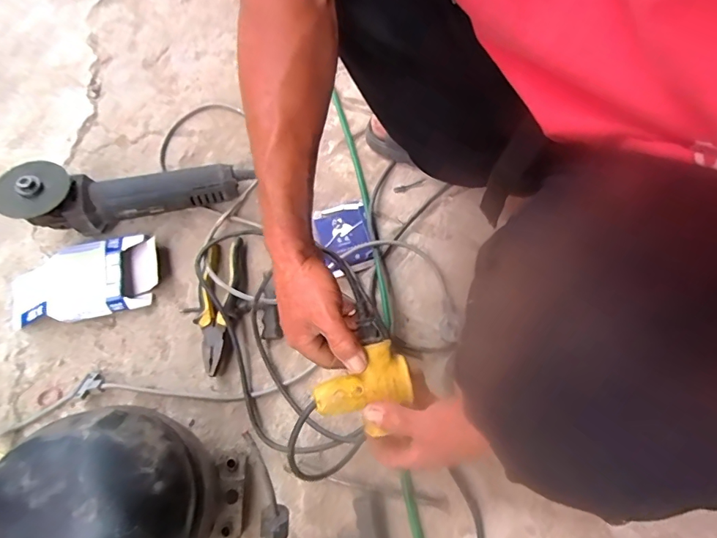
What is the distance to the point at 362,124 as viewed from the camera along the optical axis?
2.435 ft

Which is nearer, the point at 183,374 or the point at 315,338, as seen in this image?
the point at 315,338

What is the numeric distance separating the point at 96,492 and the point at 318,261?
0.255m

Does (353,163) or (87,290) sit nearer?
(87,290)

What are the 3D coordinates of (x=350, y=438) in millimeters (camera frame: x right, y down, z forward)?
(-9, 202, 524)

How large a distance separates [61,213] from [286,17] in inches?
17.12

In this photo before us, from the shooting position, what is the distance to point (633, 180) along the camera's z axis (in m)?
0.249

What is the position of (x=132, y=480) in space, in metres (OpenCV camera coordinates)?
(-0.183, 0.172, 0.363)

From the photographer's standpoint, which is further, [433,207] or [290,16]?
[433,207]

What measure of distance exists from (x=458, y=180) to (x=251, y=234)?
32.4 cm

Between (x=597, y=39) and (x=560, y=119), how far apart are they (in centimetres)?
6.0

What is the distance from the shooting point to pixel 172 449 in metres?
0.403

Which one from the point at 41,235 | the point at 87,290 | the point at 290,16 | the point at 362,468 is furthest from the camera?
the point at 41,235

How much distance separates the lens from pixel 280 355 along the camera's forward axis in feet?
1.931

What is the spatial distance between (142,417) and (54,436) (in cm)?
6.7

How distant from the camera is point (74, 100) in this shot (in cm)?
76.3

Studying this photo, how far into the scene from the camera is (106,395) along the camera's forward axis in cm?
56.9

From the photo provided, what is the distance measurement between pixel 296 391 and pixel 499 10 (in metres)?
0.468

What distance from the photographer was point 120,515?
1.138ft

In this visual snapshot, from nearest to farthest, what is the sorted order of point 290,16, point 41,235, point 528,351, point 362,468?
1. point 528,351
2. point 290,16
3. point 362,468
4. point 41,235

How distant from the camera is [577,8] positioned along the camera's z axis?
222 mm

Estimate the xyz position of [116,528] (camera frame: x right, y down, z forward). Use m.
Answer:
(-0.186, 0.199, 0.344)

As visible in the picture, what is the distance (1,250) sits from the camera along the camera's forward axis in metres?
0.669
